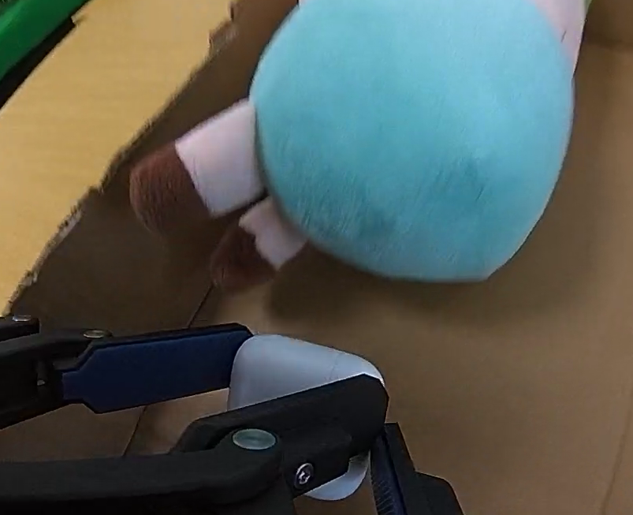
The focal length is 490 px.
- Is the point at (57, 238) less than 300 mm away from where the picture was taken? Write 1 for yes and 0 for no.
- 1
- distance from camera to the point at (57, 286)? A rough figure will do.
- about 142 mm
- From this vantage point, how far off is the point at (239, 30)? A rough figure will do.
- about 174 mm
